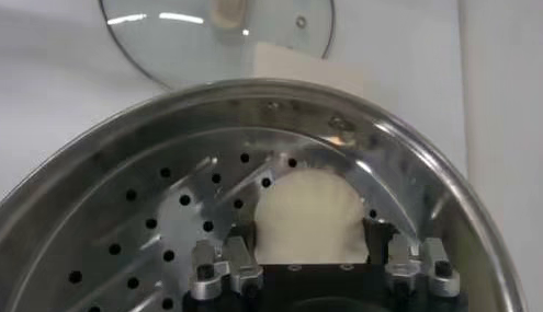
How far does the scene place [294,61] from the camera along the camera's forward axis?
0.767 feet

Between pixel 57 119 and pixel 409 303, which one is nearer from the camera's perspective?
pixel 409 303

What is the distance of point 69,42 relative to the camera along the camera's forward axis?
1.290 feet

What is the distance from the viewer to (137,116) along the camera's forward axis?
0.689 feet

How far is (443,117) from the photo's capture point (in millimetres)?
484

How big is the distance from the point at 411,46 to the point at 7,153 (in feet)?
1.63

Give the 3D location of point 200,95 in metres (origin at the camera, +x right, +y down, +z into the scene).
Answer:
(-0.043, -0.037, 0.225)

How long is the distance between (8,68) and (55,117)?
6.8 centimetres

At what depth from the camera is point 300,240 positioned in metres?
0.23

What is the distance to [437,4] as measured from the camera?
52.6 cm

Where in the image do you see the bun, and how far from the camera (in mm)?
(309, 214), 231 mm

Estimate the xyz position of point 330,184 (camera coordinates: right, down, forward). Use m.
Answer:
(0.039, 0.019, 0.237)

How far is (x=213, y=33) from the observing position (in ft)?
1.41

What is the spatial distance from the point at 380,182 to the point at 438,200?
4.9cm

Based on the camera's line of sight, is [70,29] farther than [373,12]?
No

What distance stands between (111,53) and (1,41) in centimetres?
10.2

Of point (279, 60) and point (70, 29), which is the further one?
point (70, 29)

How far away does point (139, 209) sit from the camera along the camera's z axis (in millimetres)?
235
